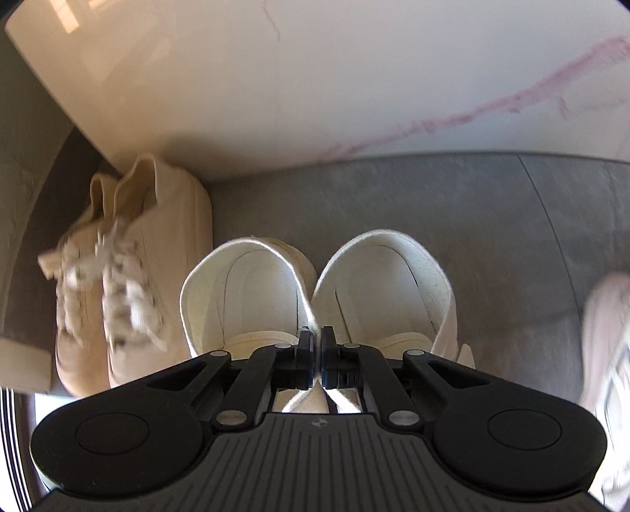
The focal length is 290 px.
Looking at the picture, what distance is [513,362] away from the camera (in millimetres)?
202

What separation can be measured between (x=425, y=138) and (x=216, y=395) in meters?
0.29

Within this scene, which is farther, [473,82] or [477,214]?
[477,214]

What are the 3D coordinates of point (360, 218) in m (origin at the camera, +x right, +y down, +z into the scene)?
(0.039, -0.041, 0.274)

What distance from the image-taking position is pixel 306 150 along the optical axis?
0.28 m

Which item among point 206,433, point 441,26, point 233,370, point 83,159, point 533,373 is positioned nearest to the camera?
point 206,433

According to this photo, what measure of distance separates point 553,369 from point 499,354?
0.211 ft

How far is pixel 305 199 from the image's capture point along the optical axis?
29.0 cm

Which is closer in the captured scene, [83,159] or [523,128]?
[523,128]

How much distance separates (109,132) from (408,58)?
0.28m

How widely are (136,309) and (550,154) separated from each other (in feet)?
1.57

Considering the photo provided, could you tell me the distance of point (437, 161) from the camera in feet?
0.95

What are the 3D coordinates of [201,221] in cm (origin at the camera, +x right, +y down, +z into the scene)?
(-11.0, -3.9, 26.2)

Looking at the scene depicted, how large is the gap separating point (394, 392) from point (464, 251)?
0.704ft

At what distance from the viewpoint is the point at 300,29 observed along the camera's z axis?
0.16 m

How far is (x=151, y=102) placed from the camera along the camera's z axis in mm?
199

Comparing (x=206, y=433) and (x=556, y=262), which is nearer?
(x=206, y=433)

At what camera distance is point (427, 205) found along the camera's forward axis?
27.0 cm

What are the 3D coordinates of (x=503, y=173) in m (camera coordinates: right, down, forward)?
(0.208, -0.100, 0.275)

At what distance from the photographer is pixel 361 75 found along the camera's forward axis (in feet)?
0.67

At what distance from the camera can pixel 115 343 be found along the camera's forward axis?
0.19 meters

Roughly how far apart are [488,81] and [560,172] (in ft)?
0.57

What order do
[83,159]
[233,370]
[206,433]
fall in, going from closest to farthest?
1. [206,433]
2. [233,370]
3. [83,159]
